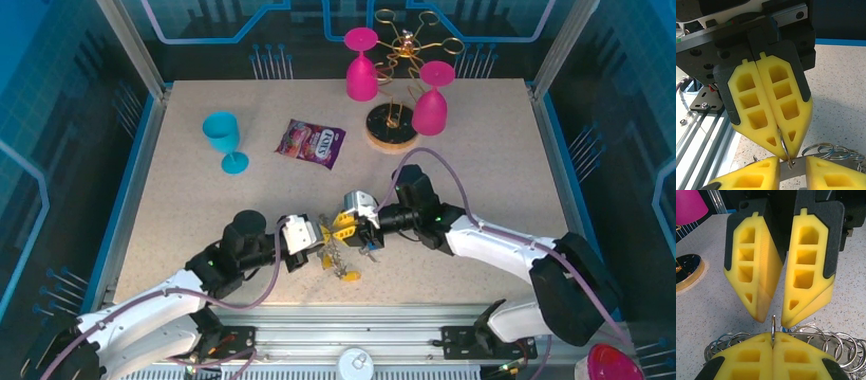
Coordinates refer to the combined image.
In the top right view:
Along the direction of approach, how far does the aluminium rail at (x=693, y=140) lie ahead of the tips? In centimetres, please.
Roughly 16.6 centimetres ahead of the tips.
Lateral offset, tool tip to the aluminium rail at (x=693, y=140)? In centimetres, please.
Roughly 17.7 centimetres to the left.
